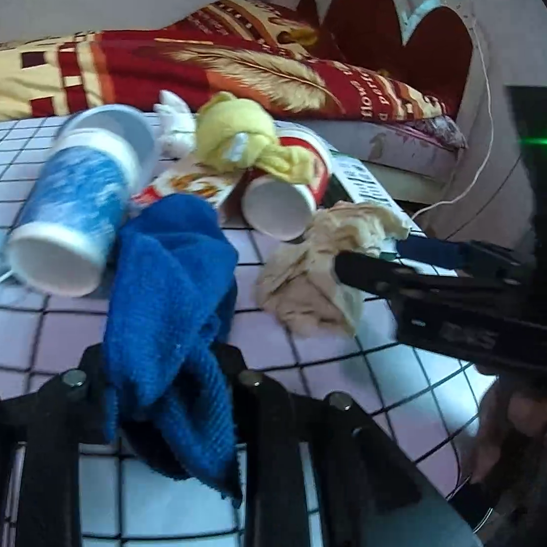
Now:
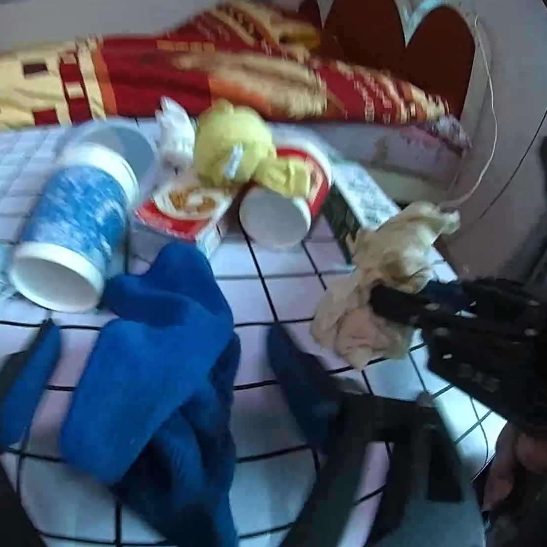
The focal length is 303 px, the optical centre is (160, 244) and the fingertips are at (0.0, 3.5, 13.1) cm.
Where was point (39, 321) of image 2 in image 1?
[37, 305]
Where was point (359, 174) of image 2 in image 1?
[358, 167]
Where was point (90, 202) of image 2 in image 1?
[90, 182]
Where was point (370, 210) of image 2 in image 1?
[370, 199]
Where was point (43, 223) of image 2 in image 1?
[41, 204]
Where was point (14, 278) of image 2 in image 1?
[11, 261]
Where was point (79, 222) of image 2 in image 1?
[79, 202]
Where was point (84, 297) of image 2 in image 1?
[84, 280]
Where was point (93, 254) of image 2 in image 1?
[94, 234]
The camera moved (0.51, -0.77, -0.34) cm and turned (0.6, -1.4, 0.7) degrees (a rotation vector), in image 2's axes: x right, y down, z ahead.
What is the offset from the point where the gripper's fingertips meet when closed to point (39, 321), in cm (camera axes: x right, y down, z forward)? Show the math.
Same point in image 1: (37, 305)
Lens distortion: too large to triangulate
Depth by eye ≈ 16.6 cm
Right of the camera ≈ -7.2 cm
Down from the camera ≈ 4.6 cm
From the fingertips = (right, down, depth) - fingertips = (-7.2, 4.6, 16.6) - (0.0, 3.5, 13.1) = (-7.2, 1.1, 3.5) cm
Between the fingers? no
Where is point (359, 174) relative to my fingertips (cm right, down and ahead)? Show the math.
Same point in image 1: (358, 167)
Lens distortion: too large to triangulate
Depth by eye ≈ 24.4 cm
Right of the camera ≈ 19.5 cm
Down from the camera ≈ -6.8 cm
From the fingertips = (right, down, depth) - fingertips = (19.5, -6.8, 24.4) - (0.0, 3.5, 13.1) = (19.5, -10.3, 11.3) cm
Between the fingers? no
